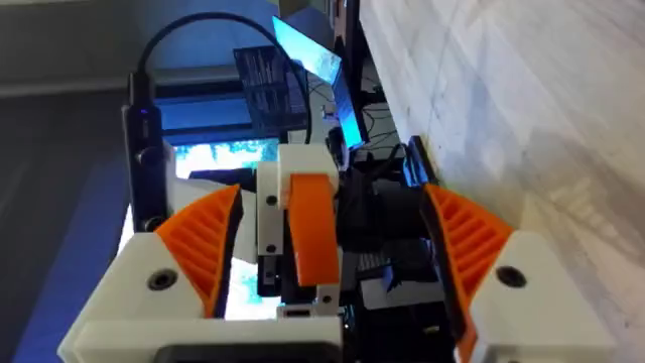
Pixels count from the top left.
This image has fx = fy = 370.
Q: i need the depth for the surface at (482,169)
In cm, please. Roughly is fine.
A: 32 cm
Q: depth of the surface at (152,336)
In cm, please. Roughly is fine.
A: 9 cm
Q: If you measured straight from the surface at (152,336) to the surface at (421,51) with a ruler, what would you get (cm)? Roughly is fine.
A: 42 cm
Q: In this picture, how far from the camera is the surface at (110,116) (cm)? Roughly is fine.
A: 291 cm
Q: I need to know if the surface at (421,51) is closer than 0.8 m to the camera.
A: yes
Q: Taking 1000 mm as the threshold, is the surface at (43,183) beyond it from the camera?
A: yes
